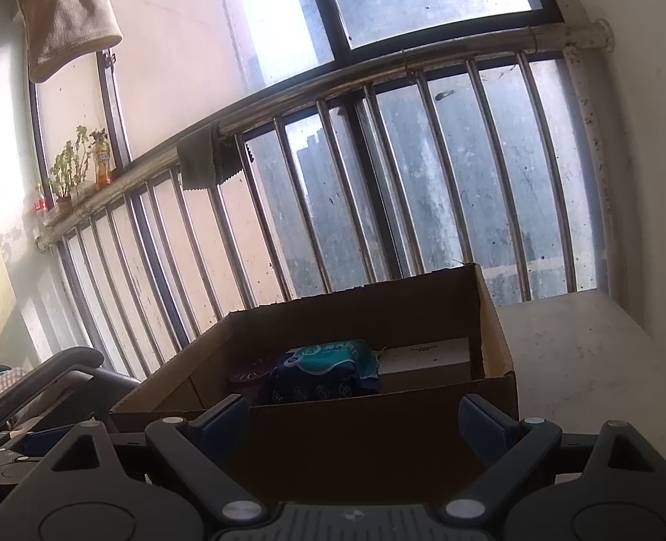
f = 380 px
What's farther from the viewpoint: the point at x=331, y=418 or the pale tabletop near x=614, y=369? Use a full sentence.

Out of the point at x=331, y=418 and the pale tabletop near x=614, y=369, the one further from the camera is the pale tabletop near x=614, y=369.

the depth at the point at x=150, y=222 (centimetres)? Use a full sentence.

The depth of the point at x=150, y=222 is 115.6 centimeters.

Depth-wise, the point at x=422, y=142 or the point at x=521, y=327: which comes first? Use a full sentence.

Comparing the point at x=422, y=142 with the point at x=521, y=327, the nearer to the camera is the point at x=521, y=327.

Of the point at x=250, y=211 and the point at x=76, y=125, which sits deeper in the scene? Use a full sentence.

As for the point at x=250, y=211 and the point at x=76, y=125, the farther away is the point at x=76, y=125.

